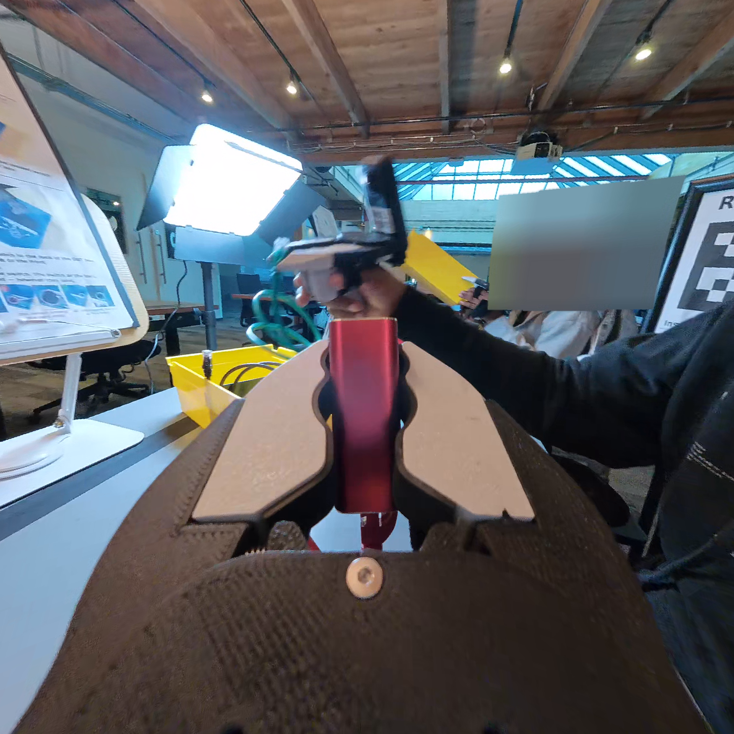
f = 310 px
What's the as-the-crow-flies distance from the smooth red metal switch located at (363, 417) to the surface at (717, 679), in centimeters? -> Approx. 30 cm
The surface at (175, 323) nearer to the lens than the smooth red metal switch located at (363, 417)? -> No
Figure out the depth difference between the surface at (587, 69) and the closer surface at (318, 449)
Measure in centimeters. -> Approx. 334 cm
